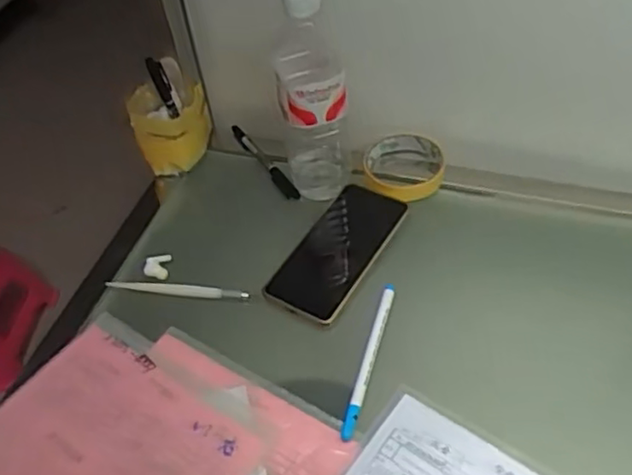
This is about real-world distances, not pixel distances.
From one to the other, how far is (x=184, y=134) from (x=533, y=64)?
339 millimetres

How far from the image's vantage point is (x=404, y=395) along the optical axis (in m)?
0.514

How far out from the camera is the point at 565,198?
25.95 inches

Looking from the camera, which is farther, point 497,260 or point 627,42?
point 497,260

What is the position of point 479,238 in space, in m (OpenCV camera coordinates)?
(0.169, 0.001, 0.676)

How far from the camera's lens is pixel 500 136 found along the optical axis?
66.5 cm

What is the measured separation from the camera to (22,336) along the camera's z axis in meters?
1.422

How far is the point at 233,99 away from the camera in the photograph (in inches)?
28.98

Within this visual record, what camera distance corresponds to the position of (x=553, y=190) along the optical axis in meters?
0.663

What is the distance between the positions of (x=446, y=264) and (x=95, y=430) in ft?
1.225

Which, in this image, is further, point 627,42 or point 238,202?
point 238,202

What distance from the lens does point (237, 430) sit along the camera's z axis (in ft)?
1.701

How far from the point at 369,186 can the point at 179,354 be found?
25.1 cm

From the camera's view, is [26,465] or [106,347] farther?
[106,347]

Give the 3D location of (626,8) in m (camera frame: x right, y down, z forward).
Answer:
(0.230, -0.169, 0.485)

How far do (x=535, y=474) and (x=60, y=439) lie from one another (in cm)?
36.7

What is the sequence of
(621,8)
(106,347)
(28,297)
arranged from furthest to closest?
1. (28,297)
2. (106,347)
3. (621,8)

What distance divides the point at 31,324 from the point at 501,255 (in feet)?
3.662

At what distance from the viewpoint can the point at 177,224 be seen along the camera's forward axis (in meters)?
0.676

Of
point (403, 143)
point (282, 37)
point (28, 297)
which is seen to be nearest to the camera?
point (282, 37)

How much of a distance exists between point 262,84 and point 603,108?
0.337m

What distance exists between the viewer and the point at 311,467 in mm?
500

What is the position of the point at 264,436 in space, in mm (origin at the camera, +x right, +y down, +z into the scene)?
(-41, 157, 516)
